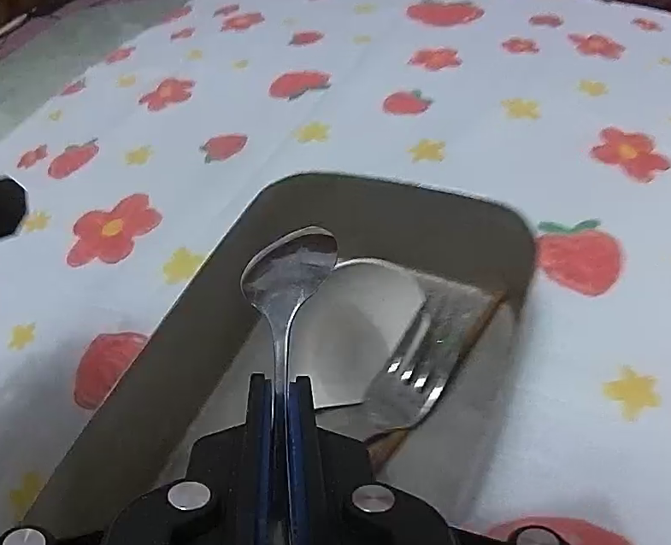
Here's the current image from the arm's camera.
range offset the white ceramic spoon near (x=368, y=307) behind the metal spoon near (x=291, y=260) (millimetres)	62
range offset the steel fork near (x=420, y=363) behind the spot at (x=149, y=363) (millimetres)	29
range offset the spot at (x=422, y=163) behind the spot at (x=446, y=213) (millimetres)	101
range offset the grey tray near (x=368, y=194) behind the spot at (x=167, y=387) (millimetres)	35
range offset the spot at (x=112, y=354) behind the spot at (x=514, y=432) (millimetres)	54
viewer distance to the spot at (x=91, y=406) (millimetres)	228
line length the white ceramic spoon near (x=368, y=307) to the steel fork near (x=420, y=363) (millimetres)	31
